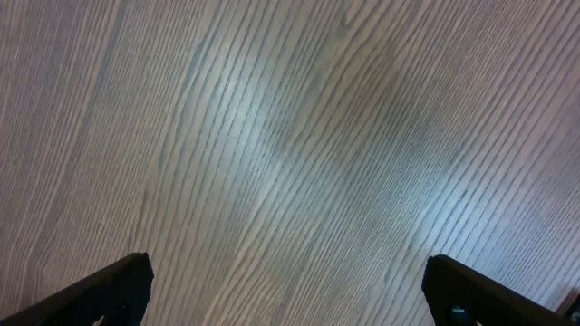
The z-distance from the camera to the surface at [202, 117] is 12 inches.
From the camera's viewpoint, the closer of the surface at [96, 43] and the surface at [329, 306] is the surface at [96, 43].
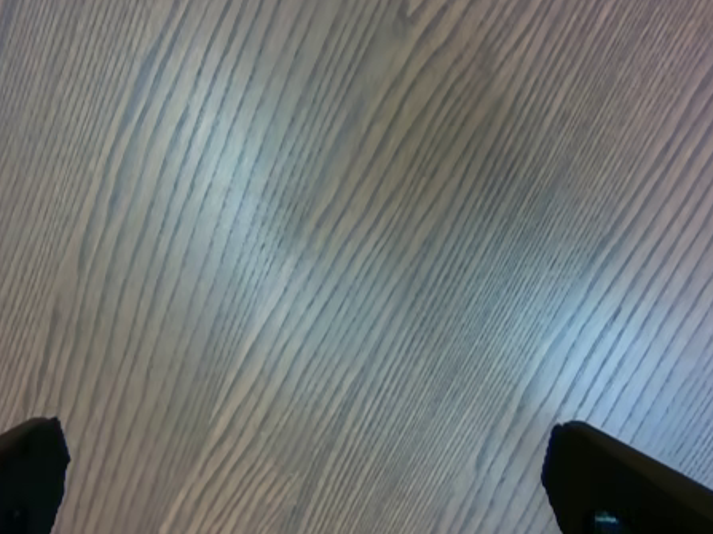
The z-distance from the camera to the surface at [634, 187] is 12 inches.
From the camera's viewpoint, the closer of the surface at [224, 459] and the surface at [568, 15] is the surface at [568, 15].
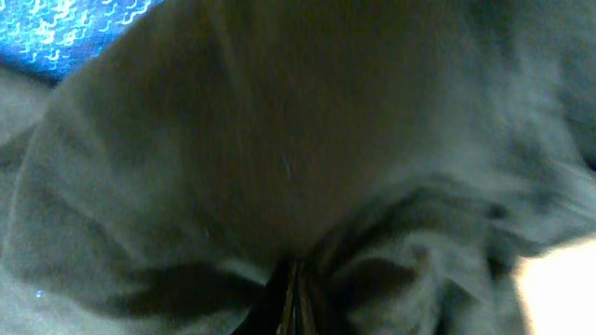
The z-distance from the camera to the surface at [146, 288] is 5 inches.
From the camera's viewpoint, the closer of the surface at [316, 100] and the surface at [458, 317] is the surface at [316, 100].
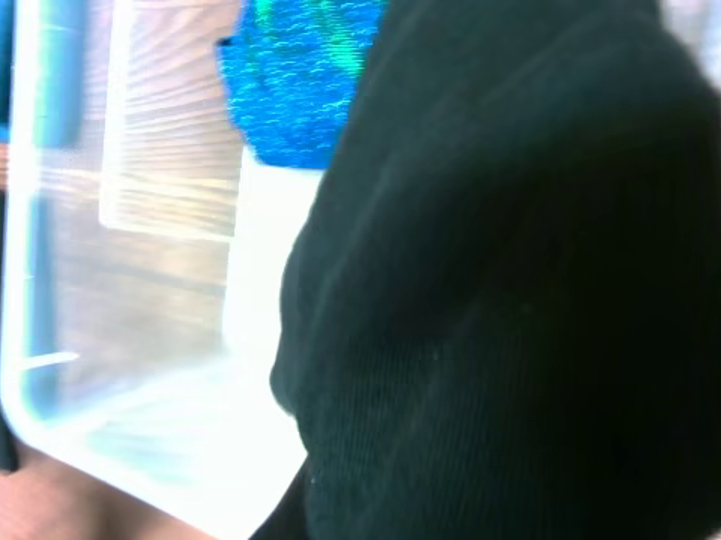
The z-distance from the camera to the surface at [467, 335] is 3 inches.
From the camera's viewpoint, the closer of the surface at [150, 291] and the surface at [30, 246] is the surface at [30, 246].
